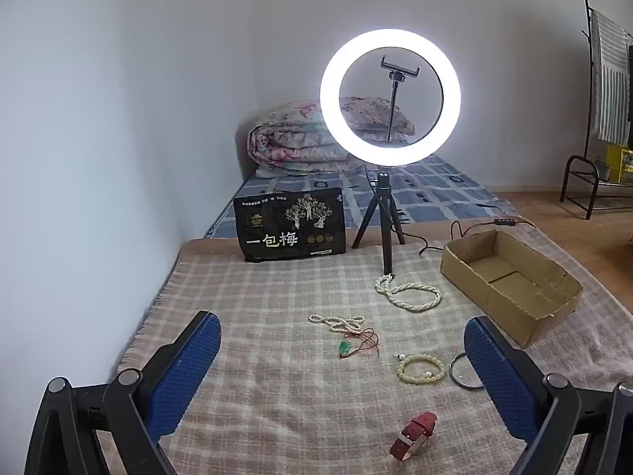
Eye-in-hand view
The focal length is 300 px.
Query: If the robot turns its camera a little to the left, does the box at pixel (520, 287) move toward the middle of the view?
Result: no
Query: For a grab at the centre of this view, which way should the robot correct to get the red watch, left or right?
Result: right
